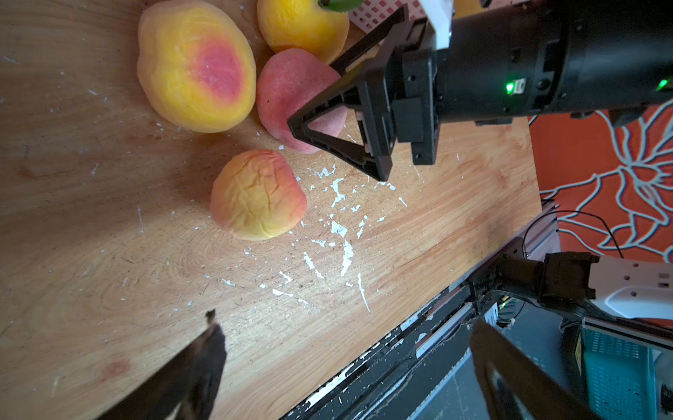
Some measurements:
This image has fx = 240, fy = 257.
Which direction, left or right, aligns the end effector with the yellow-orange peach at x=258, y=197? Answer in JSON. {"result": "left"}
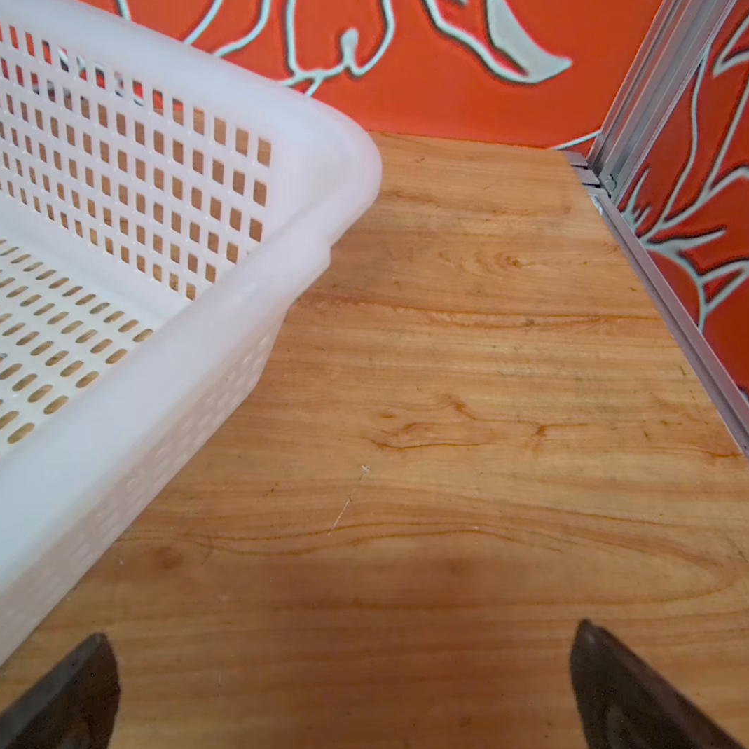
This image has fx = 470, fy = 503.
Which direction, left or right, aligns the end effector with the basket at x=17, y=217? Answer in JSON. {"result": "left"}
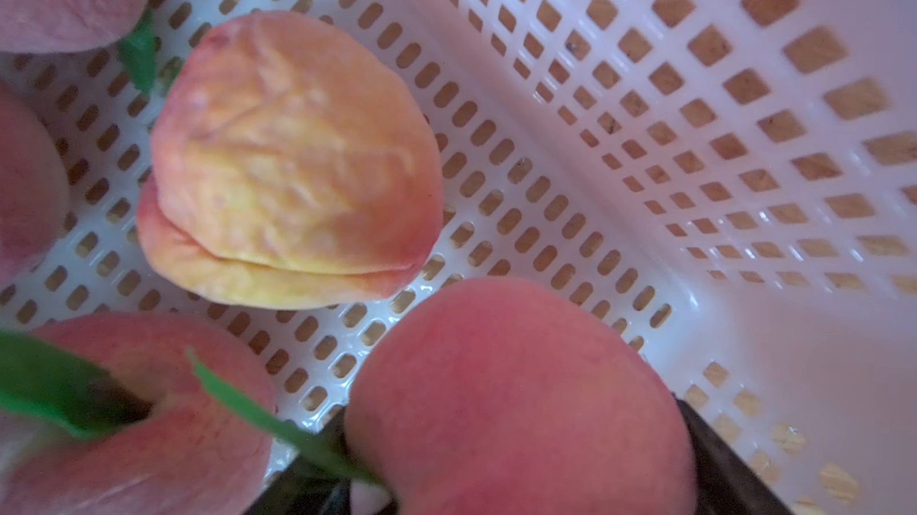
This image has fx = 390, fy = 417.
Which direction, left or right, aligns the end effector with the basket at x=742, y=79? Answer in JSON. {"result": "right"}
